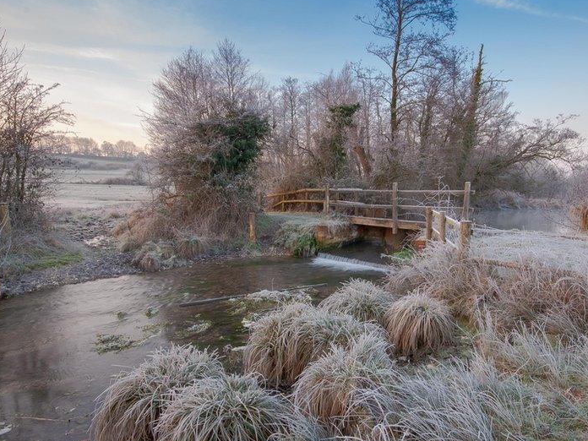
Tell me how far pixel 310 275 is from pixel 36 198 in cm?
750

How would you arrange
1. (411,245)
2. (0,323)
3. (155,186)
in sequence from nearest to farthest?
(0,323) → (411,245) → (155,186)

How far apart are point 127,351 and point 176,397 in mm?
2788

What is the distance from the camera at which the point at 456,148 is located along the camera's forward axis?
51.9ft

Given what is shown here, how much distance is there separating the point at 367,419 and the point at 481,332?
2.18 meters

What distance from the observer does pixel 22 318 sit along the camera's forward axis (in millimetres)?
6859

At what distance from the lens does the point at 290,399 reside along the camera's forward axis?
3.52 meters

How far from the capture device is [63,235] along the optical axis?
1112 cm

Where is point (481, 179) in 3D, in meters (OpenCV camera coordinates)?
(9.04, -1.97, 17.08)

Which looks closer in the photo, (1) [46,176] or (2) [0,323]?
(2) [0,323]

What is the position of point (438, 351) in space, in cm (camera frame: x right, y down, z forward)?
(173, 156, 429)

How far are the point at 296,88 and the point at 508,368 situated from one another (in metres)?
20.9

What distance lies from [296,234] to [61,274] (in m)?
6.16

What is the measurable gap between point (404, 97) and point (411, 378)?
14.8 metres

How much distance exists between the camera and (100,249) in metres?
11.2

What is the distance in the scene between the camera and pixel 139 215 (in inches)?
486

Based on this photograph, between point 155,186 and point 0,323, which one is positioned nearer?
point 0,323

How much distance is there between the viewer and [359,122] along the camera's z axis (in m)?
17.2

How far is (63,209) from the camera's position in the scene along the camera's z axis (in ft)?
48.9

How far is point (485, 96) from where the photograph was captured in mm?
16184

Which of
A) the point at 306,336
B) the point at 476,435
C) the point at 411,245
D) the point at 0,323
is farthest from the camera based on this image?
the point at 411,245

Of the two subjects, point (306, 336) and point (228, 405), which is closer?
point (228, 405)

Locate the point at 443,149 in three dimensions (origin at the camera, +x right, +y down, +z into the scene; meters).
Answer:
(6.55, -3.07, 15.64)
